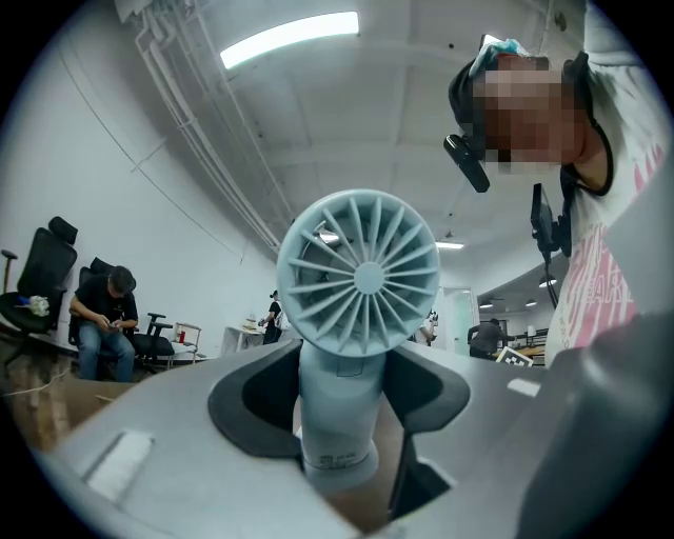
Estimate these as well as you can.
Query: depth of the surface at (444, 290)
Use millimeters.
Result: 3985 millimeters
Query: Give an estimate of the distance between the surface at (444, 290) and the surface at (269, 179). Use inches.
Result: 206.4 inches
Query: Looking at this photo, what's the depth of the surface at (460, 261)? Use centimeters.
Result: 408.3 centimeters
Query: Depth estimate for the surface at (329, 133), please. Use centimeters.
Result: 215.5 centimeters
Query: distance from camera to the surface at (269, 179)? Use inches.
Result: 118.4 inches
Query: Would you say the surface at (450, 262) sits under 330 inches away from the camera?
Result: Yep
